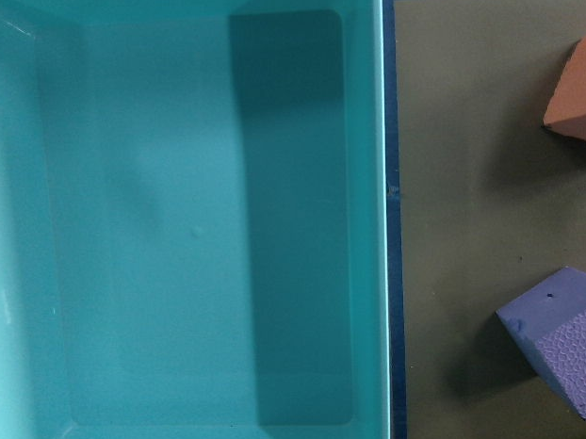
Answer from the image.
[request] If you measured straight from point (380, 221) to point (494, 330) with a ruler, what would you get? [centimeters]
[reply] 16.9 cm
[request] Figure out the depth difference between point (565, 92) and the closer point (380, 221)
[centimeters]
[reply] Estimated 7.1 cm.
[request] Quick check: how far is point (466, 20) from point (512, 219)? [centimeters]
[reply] I'd say 14.0 cm.
